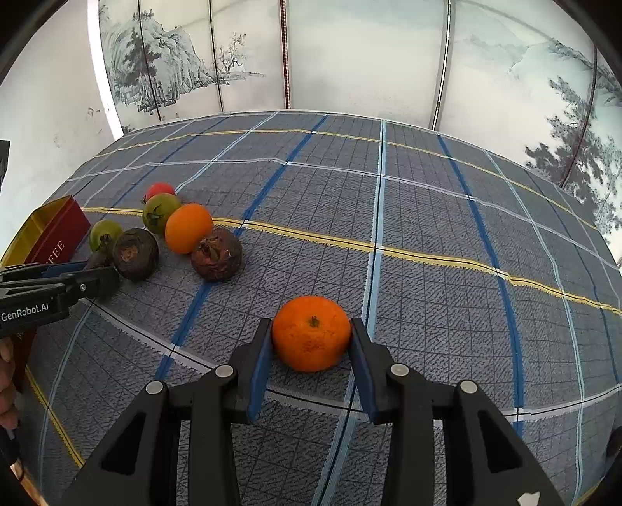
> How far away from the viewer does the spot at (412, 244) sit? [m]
0.167 m
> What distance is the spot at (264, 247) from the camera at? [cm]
16.6 cm
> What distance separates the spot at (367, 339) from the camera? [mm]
97 mm
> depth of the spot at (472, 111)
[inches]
18.8 in
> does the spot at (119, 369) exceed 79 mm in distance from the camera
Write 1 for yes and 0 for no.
1
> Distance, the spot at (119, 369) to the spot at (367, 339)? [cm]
15.0 cm
